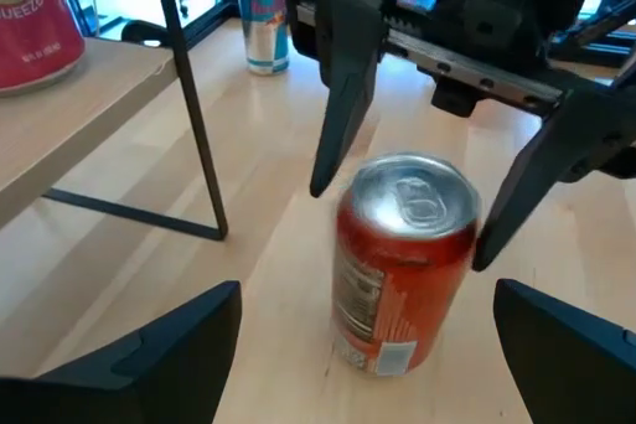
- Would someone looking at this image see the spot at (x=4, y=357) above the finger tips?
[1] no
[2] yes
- 1
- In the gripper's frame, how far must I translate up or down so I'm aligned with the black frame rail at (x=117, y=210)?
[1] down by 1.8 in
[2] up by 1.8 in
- 1
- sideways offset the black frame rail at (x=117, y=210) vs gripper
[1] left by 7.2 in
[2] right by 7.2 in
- 1
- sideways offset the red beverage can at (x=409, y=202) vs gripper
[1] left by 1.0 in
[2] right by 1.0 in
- 2
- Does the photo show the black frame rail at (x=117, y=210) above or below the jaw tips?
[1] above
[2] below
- 1
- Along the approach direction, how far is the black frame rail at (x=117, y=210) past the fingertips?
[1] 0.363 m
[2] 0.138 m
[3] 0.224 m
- 3
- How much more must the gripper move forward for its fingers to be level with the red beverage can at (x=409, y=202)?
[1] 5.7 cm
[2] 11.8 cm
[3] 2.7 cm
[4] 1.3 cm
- 1
